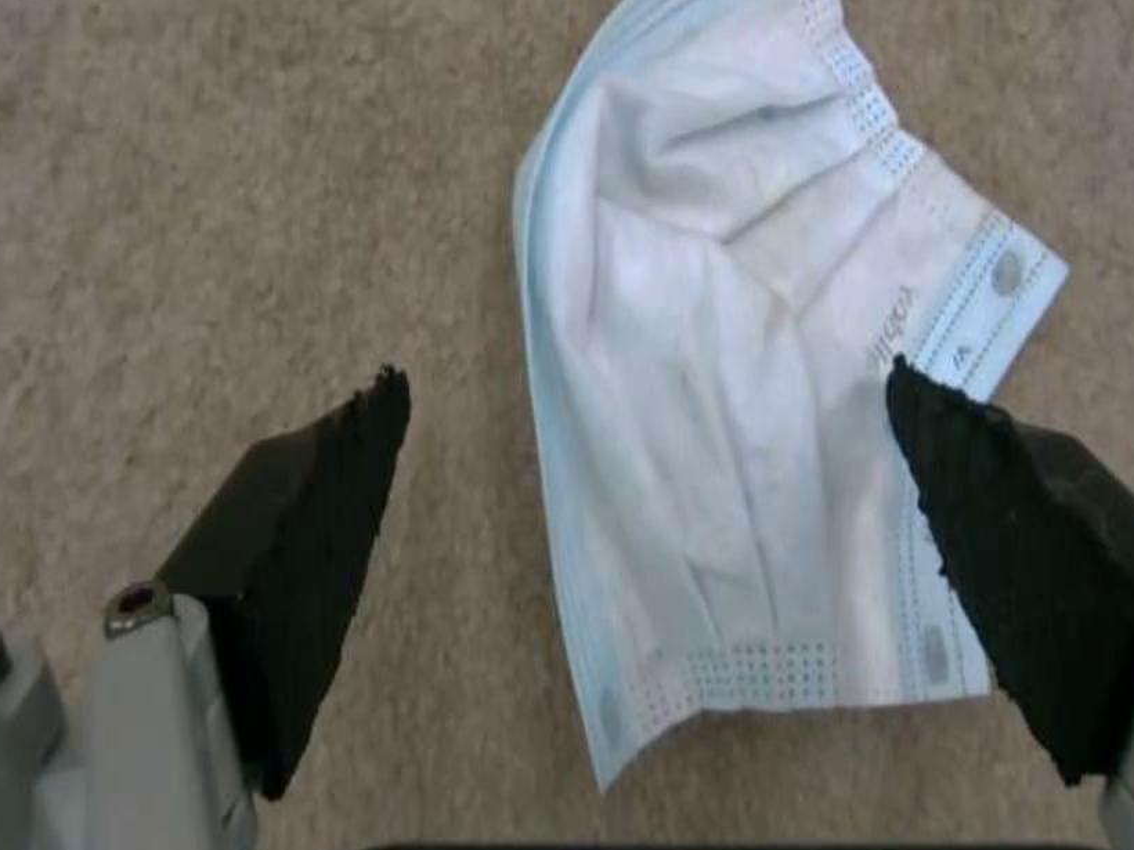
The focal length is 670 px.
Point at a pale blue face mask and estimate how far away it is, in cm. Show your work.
Position in the image: (740, 238)
Endpoints: (529, 365), (1050, 301)
Size in the image = sqrt((1050 - 529)^2 + (365 - 301)^2) = 525 px
Physical size ≈ 11.1 cm
Distance = focal length * physical size / size in the image = 670 * 11.1 / 525 = 14.2 cm
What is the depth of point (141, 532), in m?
0.131
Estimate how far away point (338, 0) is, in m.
0.145
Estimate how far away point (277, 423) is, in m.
0.135
